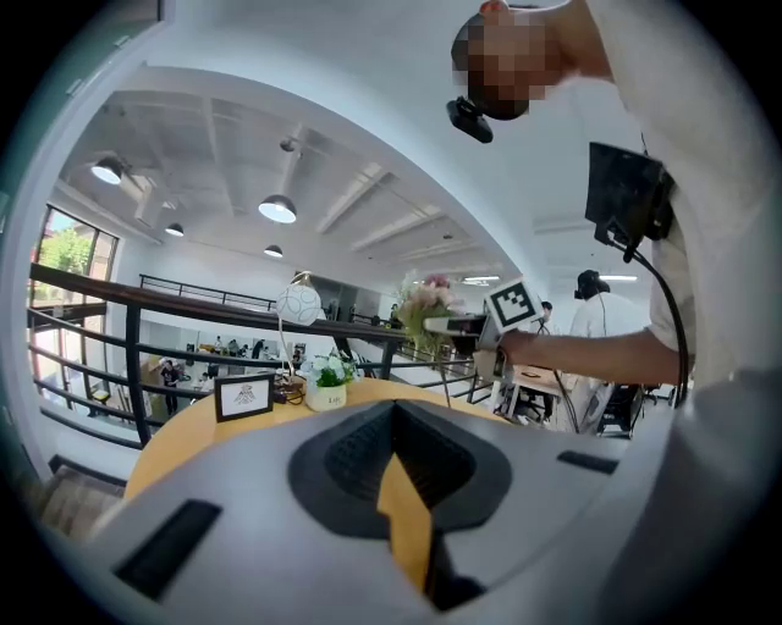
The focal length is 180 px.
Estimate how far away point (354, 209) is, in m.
3.42
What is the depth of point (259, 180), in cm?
250.5
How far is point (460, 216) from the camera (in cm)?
146.9
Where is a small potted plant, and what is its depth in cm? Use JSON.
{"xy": [330, 374], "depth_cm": 46.4}
